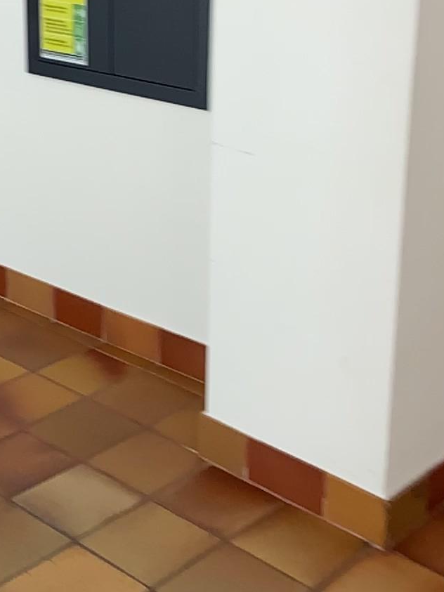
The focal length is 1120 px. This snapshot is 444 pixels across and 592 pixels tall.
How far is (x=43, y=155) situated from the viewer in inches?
148

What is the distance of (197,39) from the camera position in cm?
316

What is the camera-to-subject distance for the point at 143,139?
343 centimetres

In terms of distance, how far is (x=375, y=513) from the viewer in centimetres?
276

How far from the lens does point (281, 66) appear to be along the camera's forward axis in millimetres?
2593

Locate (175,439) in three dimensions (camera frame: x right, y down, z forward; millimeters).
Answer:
(-130, 394, 3171)

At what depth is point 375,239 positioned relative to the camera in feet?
8.27

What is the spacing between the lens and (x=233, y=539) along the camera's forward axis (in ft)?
9.06

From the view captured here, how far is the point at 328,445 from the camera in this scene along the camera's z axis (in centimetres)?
281

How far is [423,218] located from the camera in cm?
249

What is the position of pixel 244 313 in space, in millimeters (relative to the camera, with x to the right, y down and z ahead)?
(56, 43, 2906)
